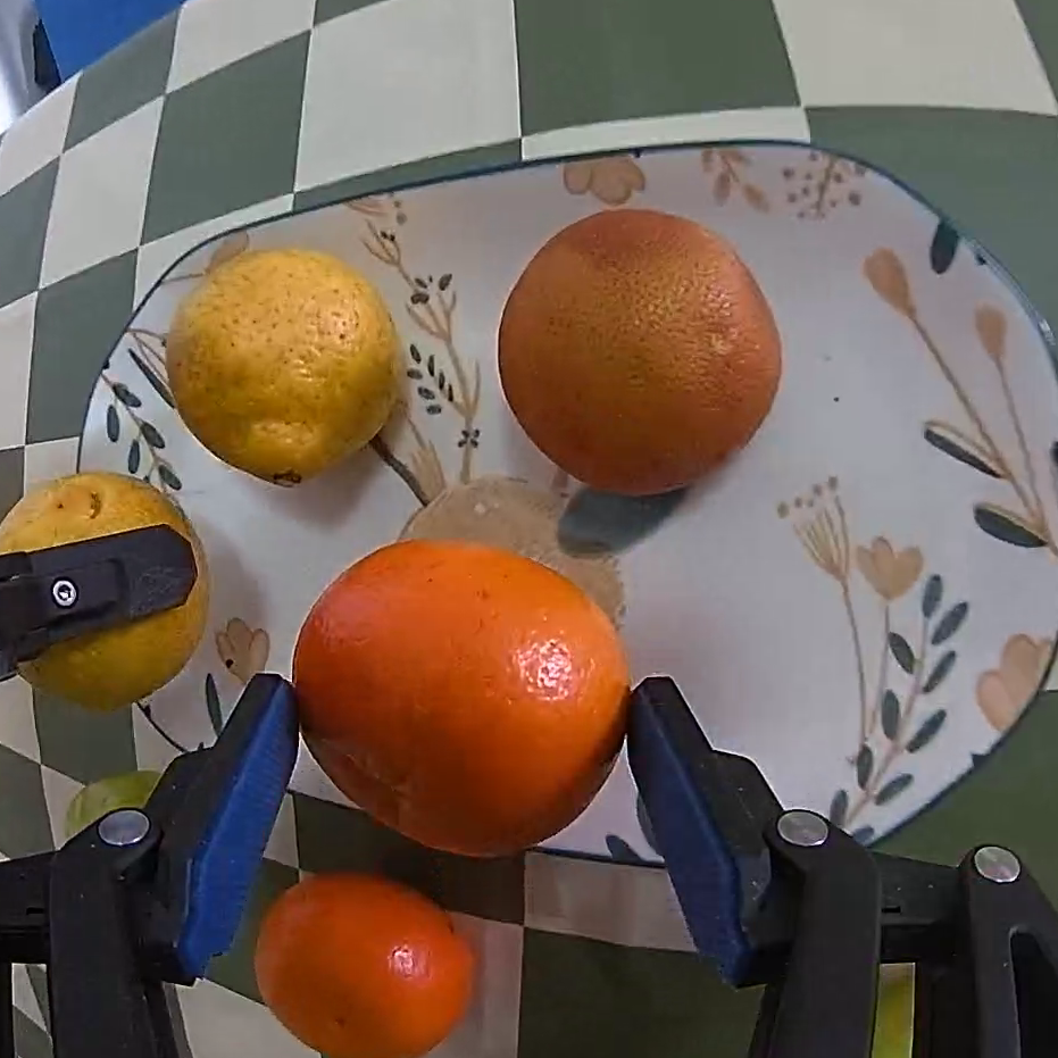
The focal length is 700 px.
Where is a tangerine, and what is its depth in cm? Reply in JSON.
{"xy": [461, 683], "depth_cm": 9.6}
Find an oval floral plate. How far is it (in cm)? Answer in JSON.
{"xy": [852, 601], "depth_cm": 13.5}
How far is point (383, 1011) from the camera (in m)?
0.143
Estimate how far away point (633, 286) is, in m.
0.108
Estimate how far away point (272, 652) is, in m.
0.198
